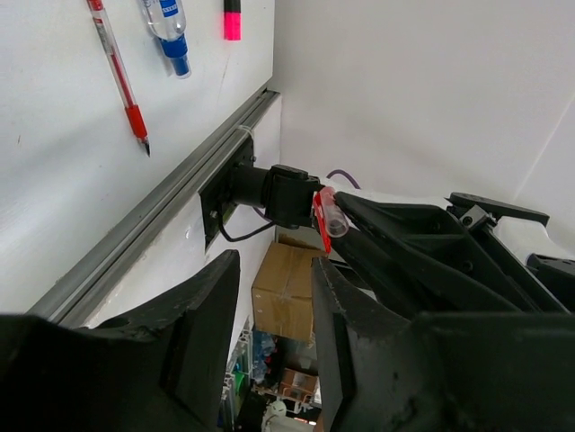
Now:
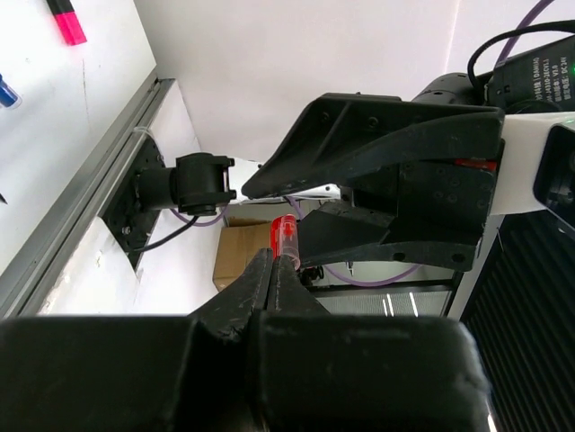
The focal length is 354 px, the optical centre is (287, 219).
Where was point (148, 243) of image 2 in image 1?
[221, 232]
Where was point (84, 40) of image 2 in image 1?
[239, 38]
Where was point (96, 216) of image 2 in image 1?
[196, 193]
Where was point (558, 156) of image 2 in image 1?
moved
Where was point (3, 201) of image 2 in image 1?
[148, 154]
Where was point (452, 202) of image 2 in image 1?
moved
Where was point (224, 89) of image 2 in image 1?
[322, 115]
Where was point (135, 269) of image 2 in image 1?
[205, 253]
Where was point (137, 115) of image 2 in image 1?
[244, 115]
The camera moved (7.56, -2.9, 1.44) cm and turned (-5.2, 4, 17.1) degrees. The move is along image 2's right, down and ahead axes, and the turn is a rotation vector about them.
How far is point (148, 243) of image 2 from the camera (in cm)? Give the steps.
In image 1: (221, 232)
Lens distortion: small
Without the rotation = (221, 232) rotated by (5.2, -4, -17.1) degrees = (198, 223)
Parallax in x = 198 - 148 = 50 px
Pixels from centre = 198 - 287 = -89 px
Depth = (focal length * move right - pixels from centre * move ahead) / parallax = (354 * 7.56 - (-89) * 1.44) / 50 = (2676.24 - (-128.16)) / 50 = 2804.4 / 50 = 56.1 cm
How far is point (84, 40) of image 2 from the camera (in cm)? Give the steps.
In image 1: (239, 38)
Lens distortion: small
Without the rotation = (239, 38) rotated by (5.2, -4, -17.1) degrees = (151, 20)
Parallax in x = 151 - 84 = 67 px
Pixels from centre = 151 - 287 = -136 px
Depth = (focal length * move right - pixels from centre * move ahead) / parallax = (354 * 7.56 - (-136) * 1.44) / 67 = (2676.24 - (-195.84)) / 67 = 2872.08 / 67 = 42.9 cm
